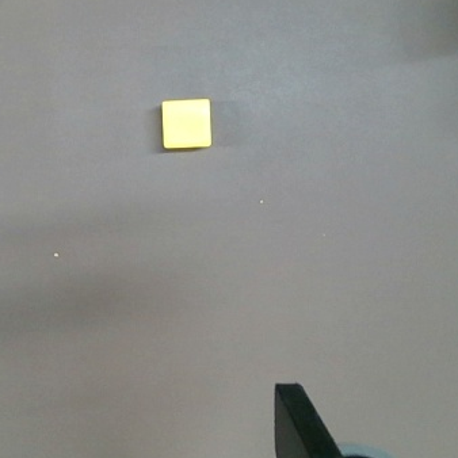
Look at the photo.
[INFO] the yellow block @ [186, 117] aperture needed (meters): 0.050
